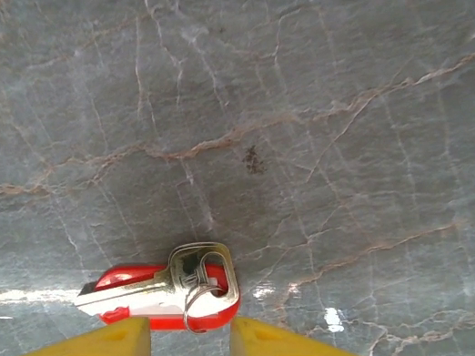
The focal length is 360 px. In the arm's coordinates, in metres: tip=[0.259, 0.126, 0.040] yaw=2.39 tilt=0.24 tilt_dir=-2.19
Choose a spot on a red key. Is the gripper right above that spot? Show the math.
Red key: pixel (155, 298)
Spot straight below the gripper: (193, 291)
Gap right in the picture ≈ -0.013 m
Gap up in the picture ≈ -0.004 m
Picture right, in the arm's axes = (cos(yaw), sin(yaw)) = (cos(2.39), sin(2.39)) = (-0.731, 0.683)
Picture up, in the arm's axes = (-sin(yaw), cos(yaw)) = (-0.683, -0.731)
Move = gap right × picture right + gap up × picture up = -0.013 × (-0.731, 0.683) + (-0.004) × (-0.683, -0.731) = (0.012, -0.006) m
New position = tip + move = (0.259, 0.126) + (0.012, -0.006) = (0.271, 0.120) m
Length of the move = √(0.012² + (-0.006)²) = 0.013 m
Lined up (within 0.02 m)? 0.013 < 0.02, so yes
